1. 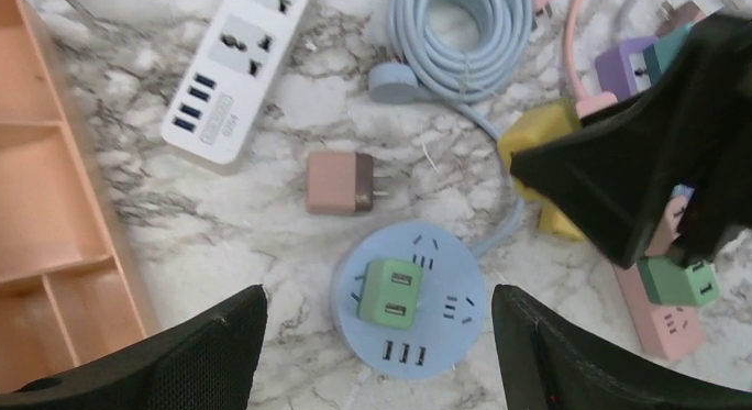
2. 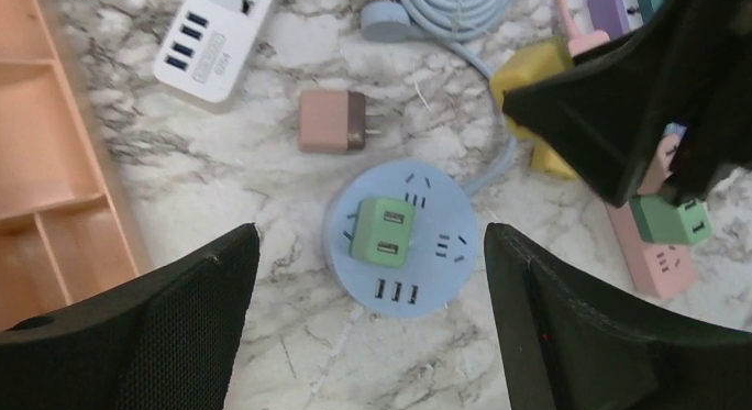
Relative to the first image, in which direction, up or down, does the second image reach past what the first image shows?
down
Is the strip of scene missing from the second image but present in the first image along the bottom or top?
top
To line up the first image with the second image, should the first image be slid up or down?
up
